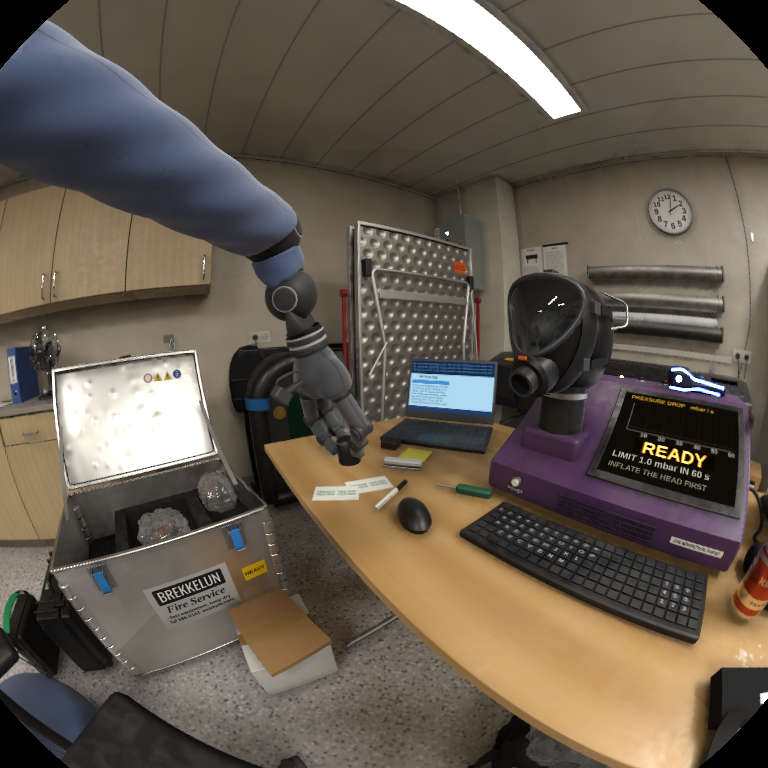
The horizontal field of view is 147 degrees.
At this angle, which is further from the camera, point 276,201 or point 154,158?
point 276,201

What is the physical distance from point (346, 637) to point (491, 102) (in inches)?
105.03

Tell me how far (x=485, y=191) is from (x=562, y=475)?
97.94 inches

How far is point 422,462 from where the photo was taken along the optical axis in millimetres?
739

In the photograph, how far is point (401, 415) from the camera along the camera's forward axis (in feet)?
5.488

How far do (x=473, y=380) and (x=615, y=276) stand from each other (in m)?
1.538

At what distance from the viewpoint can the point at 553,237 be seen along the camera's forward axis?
1.944 meters

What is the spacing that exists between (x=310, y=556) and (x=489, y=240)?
2.554m

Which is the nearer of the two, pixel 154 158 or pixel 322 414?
pixel 154 158

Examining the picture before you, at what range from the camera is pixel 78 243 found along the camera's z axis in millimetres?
855

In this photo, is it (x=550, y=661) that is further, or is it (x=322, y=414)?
(x=322, y=414)

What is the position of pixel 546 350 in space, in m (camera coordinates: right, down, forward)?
(0.257, -0.053, 0.423)

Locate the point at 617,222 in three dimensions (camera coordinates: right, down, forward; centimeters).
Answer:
(168.6, -116.6, 146.9)

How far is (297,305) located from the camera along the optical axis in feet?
1.228

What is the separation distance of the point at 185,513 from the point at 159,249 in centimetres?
131.0

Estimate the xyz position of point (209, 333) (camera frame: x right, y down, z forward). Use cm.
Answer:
(-113.0, -32.7, 169.3)

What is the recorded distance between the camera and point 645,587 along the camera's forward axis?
23.0cm

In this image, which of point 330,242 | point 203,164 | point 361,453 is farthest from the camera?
point 330,242

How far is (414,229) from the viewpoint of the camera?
248.6 centimetres

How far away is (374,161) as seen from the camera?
6.170 ft

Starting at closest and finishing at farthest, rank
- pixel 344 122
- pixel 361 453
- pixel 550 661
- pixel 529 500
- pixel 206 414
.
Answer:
pixel 550 661 < pixel 361 453 < pixel 529 500 < pixel 206 414 < pixel 344 122

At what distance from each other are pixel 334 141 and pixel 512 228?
5.225ft

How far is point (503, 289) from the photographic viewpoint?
215.7cm
